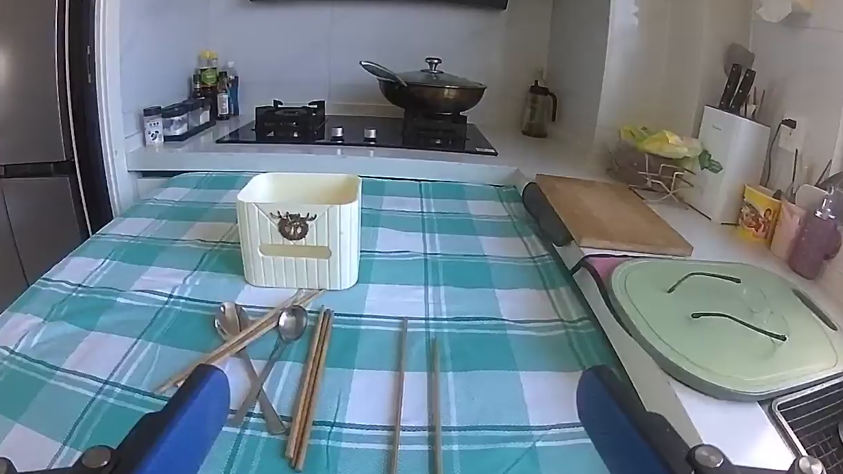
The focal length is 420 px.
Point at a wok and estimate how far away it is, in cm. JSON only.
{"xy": [433, 90], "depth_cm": 105.5}
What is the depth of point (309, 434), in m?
0.34
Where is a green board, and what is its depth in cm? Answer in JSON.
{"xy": [676, 307], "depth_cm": 41.7}
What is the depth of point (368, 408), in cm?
38.1
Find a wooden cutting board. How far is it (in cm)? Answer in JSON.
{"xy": [604, 214], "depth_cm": 66.3}
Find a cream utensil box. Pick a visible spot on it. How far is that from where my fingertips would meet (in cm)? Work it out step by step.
Where the fingertips would meet: at (405, 357), depth ≈ 12.9 cm
Cream utensil box: at (296, 220), depth ≈ 51.2 cm
Forward = object depth - fingertip depth = 51.2 - 12.9 = 38.3 cm
Right of the fingertips ≈ -13.2 cm
Down from the fingertips ≈ -6.3 cm
Distance = sqrt(forward^2 + right^2 + down^2) = sqrt(38.3^2 + (-13.2)^2 + (-6.3)^2) = 41.0 cm
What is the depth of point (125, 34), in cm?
83.5
